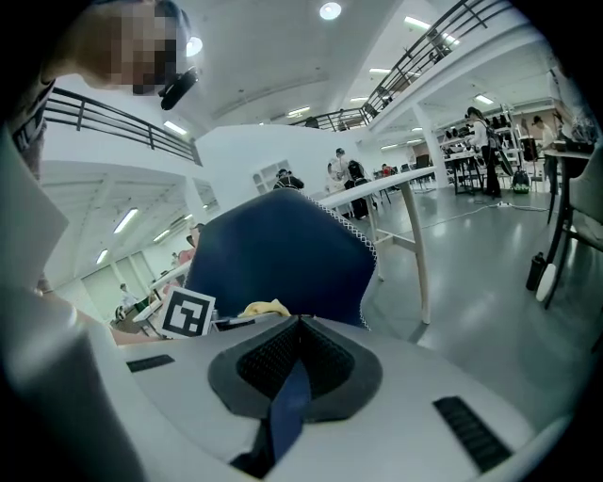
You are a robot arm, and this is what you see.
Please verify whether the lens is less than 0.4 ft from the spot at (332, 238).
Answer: no
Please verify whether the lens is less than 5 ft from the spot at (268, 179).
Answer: no
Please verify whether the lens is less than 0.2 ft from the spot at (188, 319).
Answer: no
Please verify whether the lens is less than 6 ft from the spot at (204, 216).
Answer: no
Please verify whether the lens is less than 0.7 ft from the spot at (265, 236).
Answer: no
